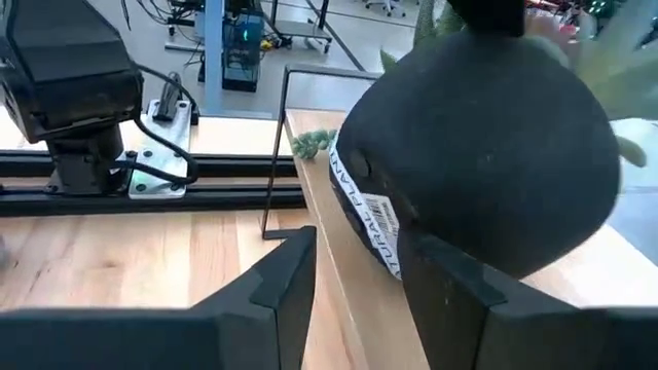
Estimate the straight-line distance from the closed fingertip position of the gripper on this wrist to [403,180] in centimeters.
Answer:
2.5

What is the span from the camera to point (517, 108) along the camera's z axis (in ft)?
0.354

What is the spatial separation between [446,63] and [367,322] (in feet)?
0.348

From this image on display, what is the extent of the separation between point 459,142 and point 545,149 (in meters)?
0.027

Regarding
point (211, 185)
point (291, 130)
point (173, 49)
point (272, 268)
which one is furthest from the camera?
point (173, 49)

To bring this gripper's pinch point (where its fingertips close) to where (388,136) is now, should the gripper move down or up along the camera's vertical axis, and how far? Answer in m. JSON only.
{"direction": "up", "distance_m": 0.036}

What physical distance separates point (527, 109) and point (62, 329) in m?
0.124

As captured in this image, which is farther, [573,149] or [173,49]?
[173,49]

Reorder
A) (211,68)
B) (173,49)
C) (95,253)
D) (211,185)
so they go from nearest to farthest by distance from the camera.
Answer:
(95,253), (211,185), (211,68), (173,49)

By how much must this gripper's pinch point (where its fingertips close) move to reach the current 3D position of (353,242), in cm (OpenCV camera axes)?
(0.2, 1.1, 6.4)

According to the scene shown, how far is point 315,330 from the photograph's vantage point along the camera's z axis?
27.9 centimetres

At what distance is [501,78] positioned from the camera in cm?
11.1

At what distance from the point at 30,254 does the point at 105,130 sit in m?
0.121

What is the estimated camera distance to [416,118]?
11.4cm

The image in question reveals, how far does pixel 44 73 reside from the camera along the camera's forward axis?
22.7 cm

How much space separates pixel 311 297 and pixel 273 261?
0.89 inches

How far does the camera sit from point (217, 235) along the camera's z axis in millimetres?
335

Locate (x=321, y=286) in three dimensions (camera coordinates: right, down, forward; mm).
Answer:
(-7, 95, 314)

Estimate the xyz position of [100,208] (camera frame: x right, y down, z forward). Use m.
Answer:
(-0.224, 0.022, 0.326)

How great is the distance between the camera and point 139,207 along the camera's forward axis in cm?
33.7

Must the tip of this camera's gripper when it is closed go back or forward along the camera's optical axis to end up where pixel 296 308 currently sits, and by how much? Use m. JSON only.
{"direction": "back", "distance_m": 0.037}

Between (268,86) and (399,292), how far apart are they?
261.4 cm

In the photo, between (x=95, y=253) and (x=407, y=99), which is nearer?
(x=407, y=99)

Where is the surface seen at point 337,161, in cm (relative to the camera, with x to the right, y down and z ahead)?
(0.4, -1.0, 14.0)

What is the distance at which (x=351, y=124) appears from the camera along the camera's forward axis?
0.428 feet

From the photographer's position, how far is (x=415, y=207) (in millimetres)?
109

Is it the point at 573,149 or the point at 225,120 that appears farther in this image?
the point at 225,120
